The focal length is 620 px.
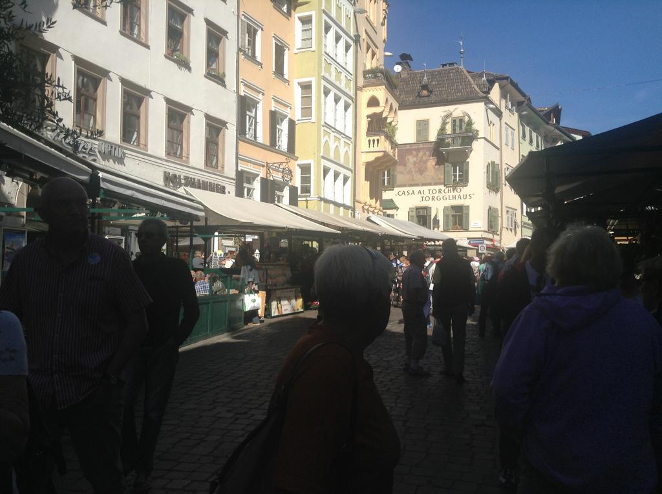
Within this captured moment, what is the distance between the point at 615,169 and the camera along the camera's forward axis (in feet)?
18.2

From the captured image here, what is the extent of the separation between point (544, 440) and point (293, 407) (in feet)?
3.48

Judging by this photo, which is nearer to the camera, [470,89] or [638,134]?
[638,134]

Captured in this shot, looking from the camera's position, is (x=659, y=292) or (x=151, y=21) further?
(x=151, y=21)

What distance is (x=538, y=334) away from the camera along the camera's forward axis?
2.27 m

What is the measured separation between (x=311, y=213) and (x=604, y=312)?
743 inches

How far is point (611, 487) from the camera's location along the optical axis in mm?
2137

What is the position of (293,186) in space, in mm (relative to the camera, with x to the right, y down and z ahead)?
(-1593, -2560, 26312)

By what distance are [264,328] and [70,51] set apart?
8.07 m

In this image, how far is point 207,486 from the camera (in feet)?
14.3

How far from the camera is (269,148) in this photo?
958 inches

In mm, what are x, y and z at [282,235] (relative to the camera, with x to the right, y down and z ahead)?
(-1465, -354, 19000)

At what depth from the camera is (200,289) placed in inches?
470

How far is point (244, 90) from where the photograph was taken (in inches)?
893

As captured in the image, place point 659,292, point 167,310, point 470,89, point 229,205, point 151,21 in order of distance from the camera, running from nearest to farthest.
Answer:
1. point 659,292
2. point 167,310
3. point 229,205
4. point 151,21
5. point 470,89

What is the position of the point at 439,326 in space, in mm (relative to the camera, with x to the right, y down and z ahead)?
(1390, 1021, 8016)

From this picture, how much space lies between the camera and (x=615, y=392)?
2189 millimetres

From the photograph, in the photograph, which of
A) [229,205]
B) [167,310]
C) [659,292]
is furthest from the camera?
[229,205]

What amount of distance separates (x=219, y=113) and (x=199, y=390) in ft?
49.5

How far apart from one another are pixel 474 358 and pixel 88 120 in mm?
11314

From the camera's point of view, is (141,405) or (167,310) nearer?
(167,310)

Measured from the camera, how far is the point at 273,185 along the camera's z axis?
2444 centimetres

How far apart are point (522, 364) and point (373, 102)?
32.8m
